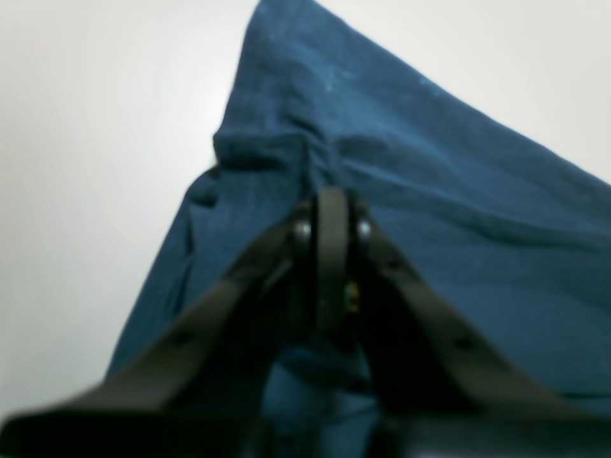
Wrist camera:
Taking 30 cm as the threshold, is pixel <313, 48> beyond it from the camera?
Answer:
No
Tell me by how much pixel <524, 285> is farther from the camera than pixel <222, 258>. No need to be exact. Reply in plain English.
Answer:
Around 3 cm deeper.
How far does pixel <466, 42> sit from pixel <222, 258>? No need to be exact. Reply in plain English.
Answer:
It's about 18 cm.
If you measured from the camera, would pixel <466, 42> or pixel <230, 145> be closer? Reply in plain English.
Answer:
Going with pixel <230, 145>.
From the camera, how far is pixel <204, 155>? No need to be exact. Reply in plain English.
Answer:
That's 15 cm.
Say the depth of pixel <198, 89>. No need to be exact. Reply in plain English.
Answer:
That's 15 cm.
Checking: how far is pixel <313, 48> from pixel <204, 155>? No need to be exact. Reply in plain English.
Answer:
7 cm
